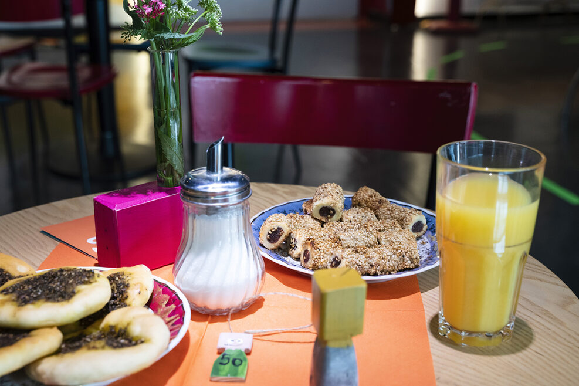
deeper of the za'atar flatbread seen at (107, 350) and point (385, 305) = point (385, 305)
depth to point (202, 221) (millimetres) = 649
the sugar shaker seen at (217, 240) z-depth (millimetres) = 653
